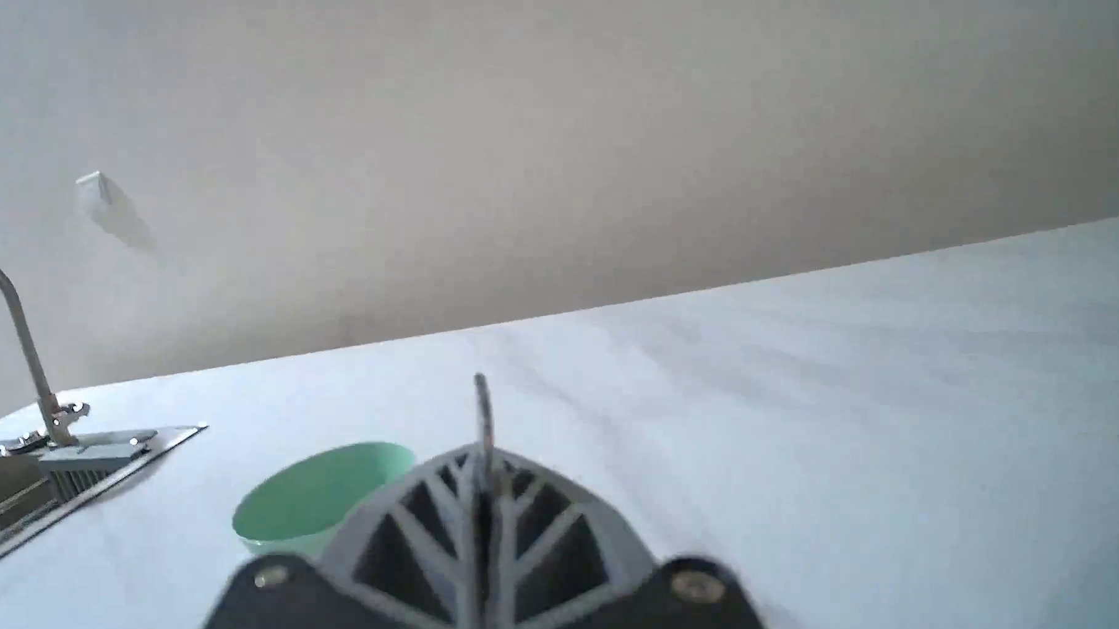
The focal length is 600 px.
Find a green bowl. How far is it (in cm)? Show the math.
Location: (304, 503)
Edges: (248, 545), (379, 441)
Size in pixels = sqrt((379 - 248)**2 + (545 - 441)**2) = 167 px
Real size ~ 10.4 cm
Depth = focal length * real size / size in pixels = 600 * 10.4 / 167 = 37.4 cm
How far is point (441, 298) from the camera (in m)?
1.00
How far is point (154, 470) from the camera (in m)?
0.61
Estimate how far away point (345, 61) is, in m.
0.94
